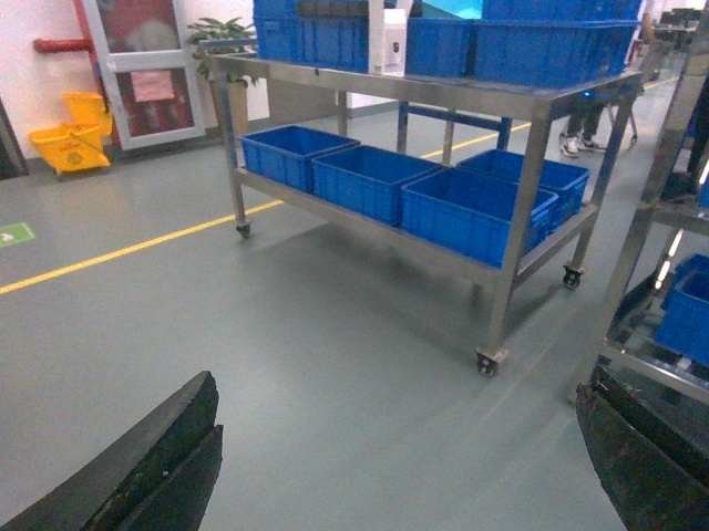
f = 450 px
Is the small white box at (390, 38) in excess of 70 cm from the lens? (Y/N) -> Y.
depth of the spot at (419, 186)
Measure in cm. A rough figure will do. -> Approximately 163 cm.
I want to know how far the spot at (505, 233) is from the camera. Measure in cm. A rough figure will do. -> It's 132 cm away.
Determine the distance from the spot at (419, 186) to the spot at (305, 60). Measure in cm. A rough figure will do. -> My estimate is 71 cm.
